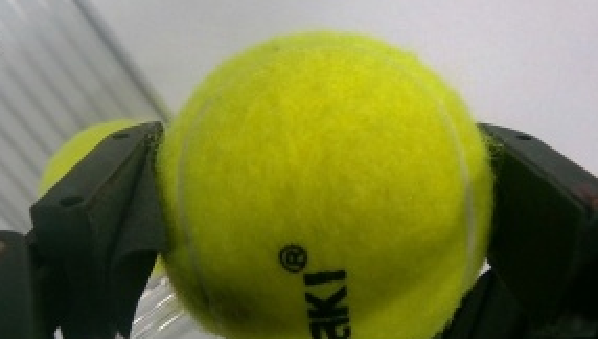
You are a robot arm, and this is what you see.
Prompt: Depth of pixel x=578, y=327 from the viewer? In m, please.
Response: about 0.066 meters

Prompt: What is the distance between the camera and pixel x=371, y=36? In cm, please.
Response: about 24.6 centimeters

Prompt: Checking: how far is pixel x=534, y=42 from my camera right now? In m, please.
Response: about 0.271 meters

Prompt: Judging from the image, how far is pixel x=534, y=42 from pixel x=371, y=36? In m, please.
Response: about 0.104 meters

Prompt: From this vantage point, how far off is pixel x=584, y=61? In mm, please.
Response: about 281 millimeters

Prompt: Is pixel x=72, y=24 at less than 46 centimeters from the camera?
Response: yes

